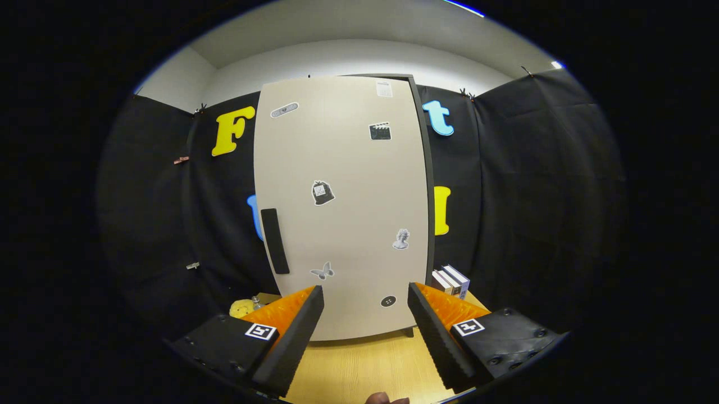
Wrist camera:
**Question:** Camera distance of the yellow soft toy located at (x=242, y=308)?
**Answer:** 20.8 inches

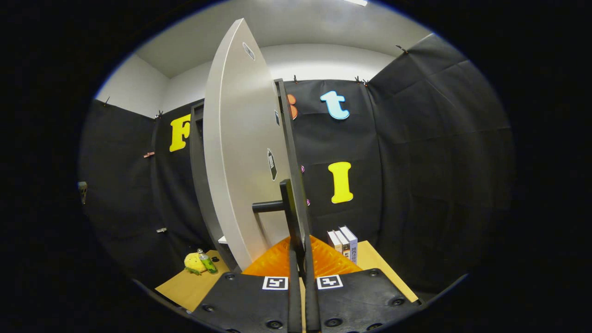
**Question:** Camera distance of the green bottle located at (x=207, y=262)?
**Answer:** 20.7 inches

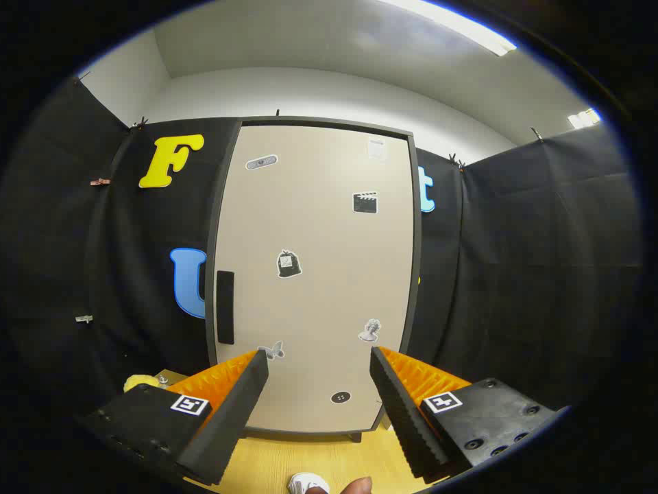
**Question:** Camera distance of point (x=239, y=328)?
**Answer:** 13.7 inches

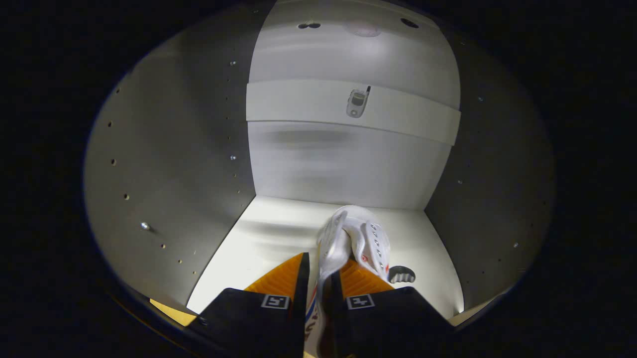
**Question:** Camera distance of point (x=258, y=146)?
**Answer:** 8.7 inches

